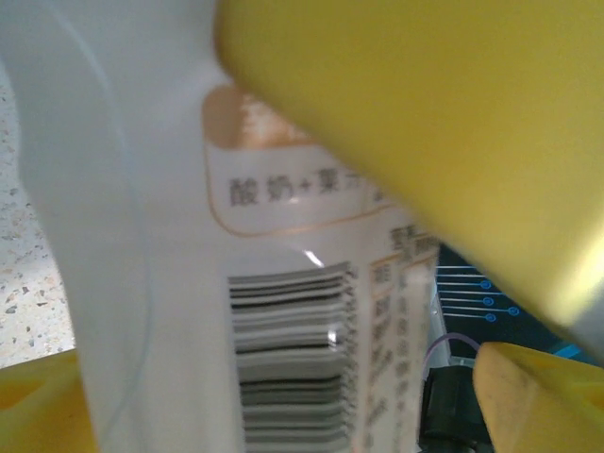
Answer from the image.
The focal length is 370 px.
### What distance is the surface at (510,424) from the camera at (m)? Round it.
~0.08 m

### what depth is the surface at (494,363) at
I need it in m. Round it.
~0.08 m

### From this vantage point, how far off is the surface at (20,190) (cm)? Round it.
~17 cm

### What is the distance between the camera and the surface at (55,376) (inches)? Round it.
~3 in

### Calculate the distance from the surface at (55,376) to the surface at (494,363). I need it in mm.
~92 mm

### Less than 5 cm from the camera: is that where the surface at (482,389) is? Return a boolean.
false

